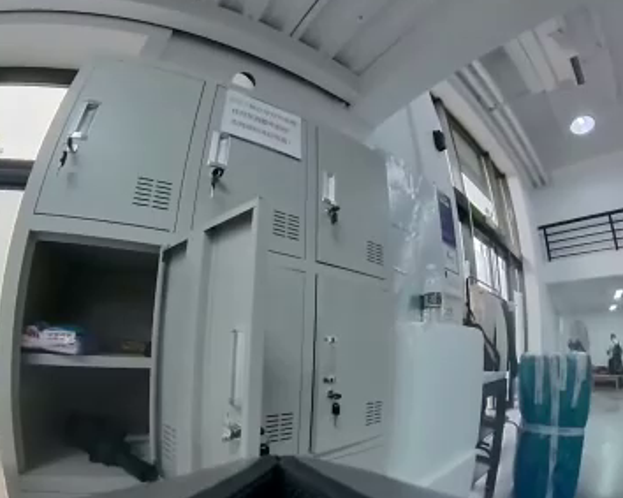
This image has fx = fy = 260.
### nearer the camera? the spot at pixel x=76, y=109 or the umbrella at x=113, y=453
The closer one is the umbrella at x=113, y=453.

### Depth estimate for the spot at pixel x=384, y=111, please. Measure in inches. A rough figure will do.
I'd estimate 67 in.

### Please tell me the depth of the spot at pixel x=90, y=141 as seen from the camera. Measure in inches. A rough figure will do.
Depth: 17 in.

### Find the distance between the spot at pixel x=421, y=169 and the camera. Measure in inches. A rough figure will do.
It's roughly 84 in from the lens.

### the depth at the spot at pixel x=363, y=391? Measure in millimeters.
Estimated at 608 mm.

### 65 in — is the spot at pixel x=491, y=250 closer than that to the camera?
No

